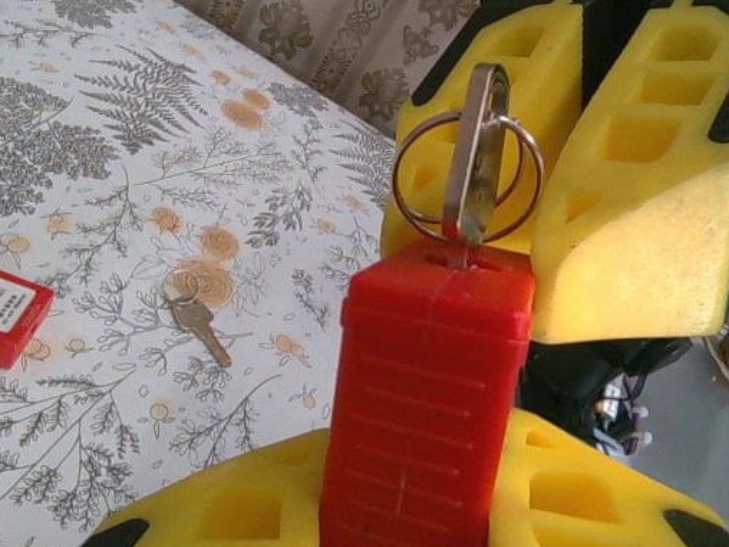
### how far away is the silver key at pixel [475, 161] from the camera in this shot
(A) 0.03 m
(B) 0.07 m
B

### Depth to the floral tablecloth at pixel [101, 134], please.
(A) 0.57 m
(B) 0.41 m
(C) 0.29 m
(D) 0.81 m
B

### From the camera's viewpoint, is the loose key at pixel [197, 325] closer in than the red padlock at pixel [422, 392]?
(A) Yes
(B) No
B

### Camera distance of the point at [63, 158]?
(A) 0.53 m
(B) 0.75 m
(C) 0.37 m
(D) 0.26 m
C

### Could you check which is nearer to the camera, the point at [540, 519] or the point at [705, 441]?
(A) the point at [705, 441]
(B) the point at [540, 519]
B

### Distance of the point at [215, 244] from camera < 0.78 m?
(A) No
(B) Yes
B

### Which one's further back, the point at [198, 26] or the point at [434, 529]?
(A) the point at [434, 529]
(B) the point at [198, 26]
B

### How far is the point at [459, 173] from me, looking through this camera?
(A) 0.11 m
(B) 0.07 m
B

